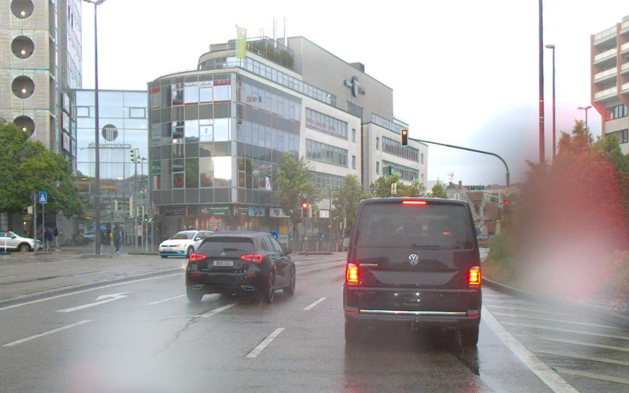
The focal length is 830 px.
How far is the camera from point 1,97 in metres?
76.9

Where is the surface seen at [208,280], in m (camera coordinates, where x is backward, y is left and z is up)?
(-16.45, 2.12, -1.60)

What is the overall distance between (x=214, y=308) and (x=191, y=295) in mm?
808

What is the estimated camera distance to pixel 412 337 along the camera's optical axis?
1059cm

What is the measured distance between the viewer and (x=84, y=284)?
72.9ft

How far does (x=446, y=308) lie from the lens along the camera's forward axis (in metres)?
10.5

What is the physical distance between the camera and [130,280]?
2432cm

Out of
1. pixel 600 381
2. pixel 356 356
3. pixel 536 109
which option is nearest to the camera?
pixel 600 381

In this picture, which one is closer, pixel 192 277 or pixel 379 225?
pixel 379 225

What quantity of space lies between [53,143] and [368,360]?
74315mm

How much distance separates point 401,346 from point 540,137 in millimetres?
22285

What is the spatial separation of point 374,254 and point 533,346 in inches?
91.1

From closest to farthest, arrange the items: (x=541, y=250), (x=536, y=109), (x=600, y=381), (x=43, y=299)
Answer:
(x=600, y=381) < (x=43, y=299) < (x=541, y=250) < (x=536, y=109)

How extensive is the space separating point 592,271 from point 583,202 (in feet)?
6.64

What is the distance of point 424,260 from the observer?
10614 mm

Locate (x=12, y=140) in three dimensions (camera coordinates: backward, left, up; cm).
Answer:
(-7071, 2561, 447)

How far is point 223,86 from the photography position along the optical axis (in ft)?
263

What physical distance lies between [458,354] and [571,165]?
9313mm

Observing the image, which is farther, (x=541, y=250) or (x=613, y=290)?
(x=541, y=250)

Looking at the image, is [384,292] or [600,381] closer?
[600,381]

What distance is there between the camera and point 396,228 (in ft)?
35.1

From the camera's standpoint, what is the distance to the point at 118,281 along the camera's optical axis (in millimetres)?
23811

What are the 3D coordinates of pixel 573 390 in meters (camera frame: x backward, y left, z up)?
(-8.12, -2.59, -1.84)
